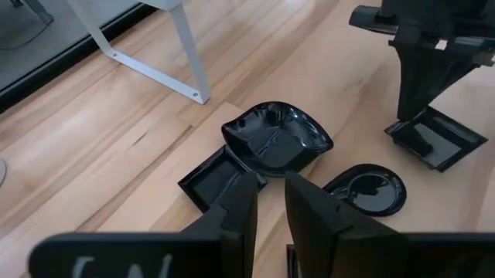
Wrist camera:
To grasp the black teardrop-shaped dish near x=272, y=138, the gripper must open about 82 mm.
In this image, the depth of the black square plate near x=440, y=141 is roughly 243 mm.
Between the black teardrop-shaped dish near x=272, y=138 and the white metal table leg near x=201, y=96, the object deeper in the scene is the white metal table leg.
